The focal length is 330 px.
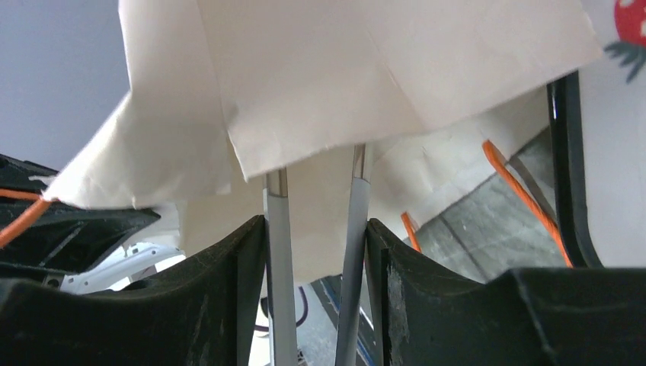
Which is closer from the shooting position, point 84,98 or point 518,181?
point 518,181

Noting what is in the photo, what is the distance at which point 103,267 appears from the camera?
1.492 feet

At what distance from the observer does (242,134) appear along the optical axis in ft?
0.33

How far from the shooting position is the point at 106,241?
0.632 feet

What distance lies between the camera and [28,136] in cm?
56.7

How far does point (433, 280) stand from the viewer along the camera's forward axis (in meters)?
0.07

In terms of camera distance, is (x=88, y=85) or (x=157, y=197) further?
(x=88, y=85)

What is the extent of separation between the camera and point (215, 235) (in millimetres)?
231

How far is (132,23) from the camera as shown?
96mm

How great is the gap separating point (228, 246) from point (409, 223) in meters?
0.16

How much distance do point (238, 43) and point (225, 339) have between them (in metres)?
0.09

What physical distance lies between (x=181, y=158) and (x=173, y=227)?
0.11m

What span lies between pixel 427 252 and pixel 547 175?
0.350ft

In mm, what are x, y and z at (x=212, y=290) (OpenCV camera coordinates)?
(-28, 26, 79)

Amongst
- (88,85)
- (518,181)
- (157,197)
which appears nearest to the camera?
(157,197)

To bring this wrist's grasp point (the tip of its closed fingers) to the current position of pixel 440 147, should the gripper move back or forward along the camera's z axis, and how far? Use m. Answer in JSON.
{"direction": "forward", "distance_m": 0.038}

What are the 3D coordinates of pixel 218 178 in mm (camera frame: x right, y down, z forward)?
(-38, -1, 114)

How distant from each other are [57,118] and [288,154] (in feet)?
2.19

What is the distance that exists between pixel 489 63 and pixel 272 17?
0.07 meters

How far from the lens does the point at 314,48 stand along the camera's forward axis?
0.10m

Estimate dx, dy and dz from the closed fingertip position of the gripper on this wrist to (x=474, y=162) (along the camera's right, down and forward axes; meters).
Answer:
(0.080, -0.029, 0.020)

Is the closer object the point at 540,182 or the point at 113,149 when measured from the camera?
the point at 113,149

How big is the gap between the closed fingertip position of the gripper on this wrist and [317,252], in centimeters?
9.9

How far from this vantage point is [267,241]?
5.11 inches

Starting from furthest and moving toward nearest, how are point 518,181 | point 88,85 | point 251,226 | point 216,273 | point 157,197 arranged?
point 88,85 > point 518,181 > point 251,226 > point 157,197 > point 216,273

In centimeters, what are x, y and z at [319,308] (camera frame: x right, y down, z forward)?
(-1.4, 19.5, 50.8)

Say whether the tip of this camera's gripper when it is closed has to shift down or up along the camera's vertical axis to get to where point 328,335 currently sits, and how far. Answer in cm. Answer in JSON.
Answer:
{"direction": "down", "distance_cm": 22.0}
